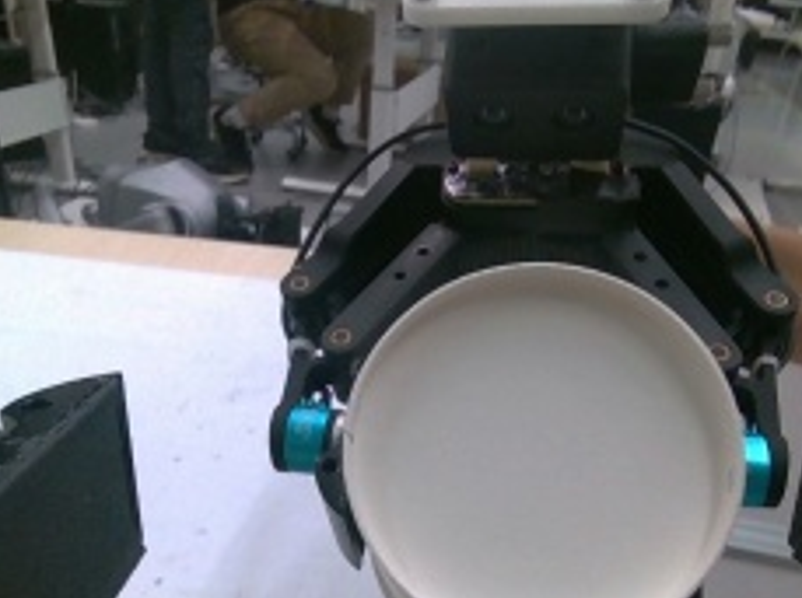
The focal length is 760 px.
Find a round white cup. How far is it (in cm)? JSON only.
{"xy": [548, 466], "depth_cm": 12.5}
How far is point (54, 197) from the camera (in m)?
2.275
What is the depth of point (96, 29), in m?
2.913
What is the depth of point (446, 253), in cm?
18.7
